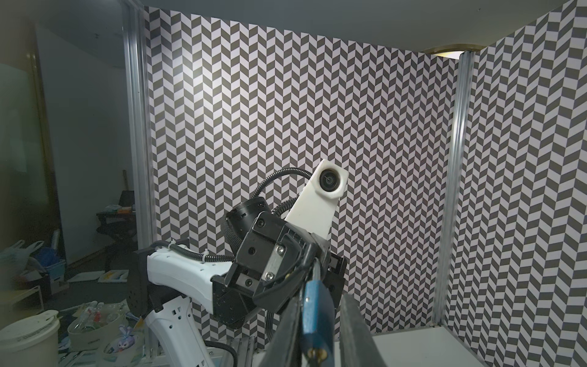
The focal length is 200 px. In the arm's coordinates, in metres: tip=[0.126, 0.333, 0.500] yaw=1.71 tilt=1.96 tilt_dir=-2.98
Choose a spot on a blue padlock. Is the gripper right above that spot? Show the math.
Blue padlock: at (316, 342)
Where the gripper would land: (313, 311)
Gap right in the picture: about 0.001 m
Gap up in the picture: about -0.022 m
Picture right, in the arm's axes = (cos(yaw), sin(yaw)) = (cos(1.71), sin(1.71)) = (-0.139, 0.990)
Picture up, in the arm's axes = (-sin(yaw), cos(yaw)) = (-0.990, -0.139)
Move = gap right * picture right + gap up * picture up = 0.001 * (-0.139, 0.990) + (-0.022) * (-0.990, -0.139) = (0.022, 0.004) m
Goal = tip + move = (0.126, 0.333) + (0.022, 0.004) = (0.148, 0.337) m
Distance to move = sqrt(0.022^2 + 0.004^2) = 0.022 m
Lined up (within 0.02 m)? 0.022 >= 0.02, so no
